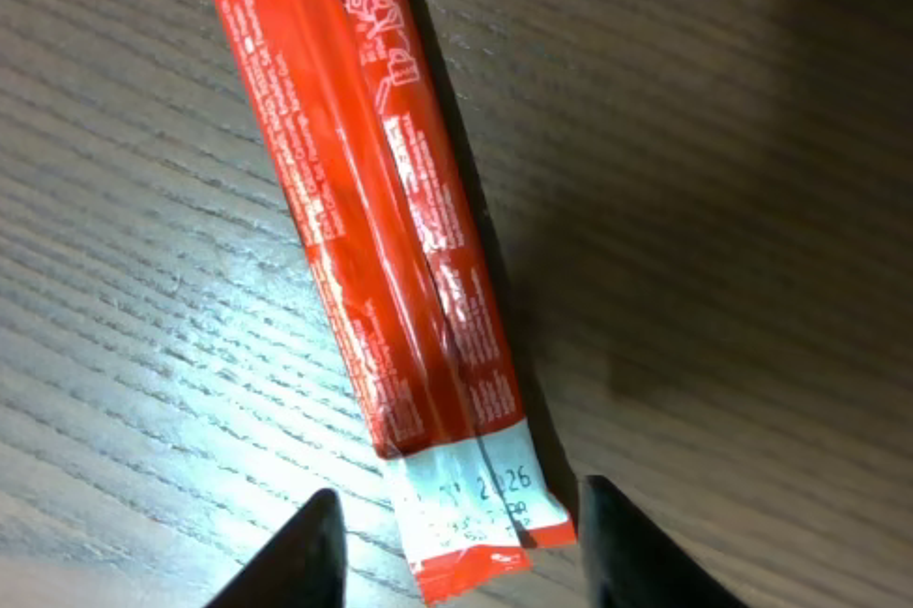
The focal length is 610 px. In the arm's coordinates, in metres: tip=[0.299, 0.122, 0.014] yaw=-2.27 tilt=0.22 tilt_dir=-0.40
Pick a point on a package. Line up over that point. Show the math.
Package: pixel (332, 66)
Going straight down, the gripper lands at: (453, 491)
Offset right in the picture: about -0.019 m
Offset up in the picture: about 0.070 m
Picture right, in the arm's axes = (cos(yaw), sin(yaw)) = (cos(-2.27), sin(-2.27)) = (-0.644, -0.765)
Picture up, in the arm's axes = (-sin(yaw), cos(yaw)) = (0.765, -0.644)
Move = offset right * picture right + offset up * picture up = -0.019 * (-0.644, -0.765) + 0.070 * (0.765, -0.644) = (0.066, -0.031) m
Goal = tip + move = (0.299, 0.122) + (0.066, -0.031) = (0.365, 0.091) m
Length of the move = sqrt(0.066^2 + (-0.031)^2) = 0.073 m
Lined up to begin with (within 0.02 m)? 0.073 >= 0.02, so no
